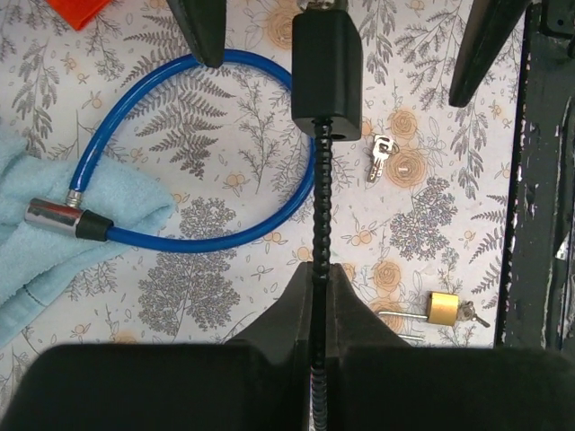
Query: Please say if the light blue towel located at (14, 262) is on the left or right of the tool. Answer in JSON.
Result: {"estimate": "left"}
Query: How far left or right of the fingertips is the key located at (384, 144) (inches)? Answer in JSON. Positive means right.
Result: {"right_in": 2}
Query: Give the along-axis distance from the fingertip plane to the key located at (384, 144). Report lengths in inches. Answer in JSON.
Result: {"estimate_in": 8}
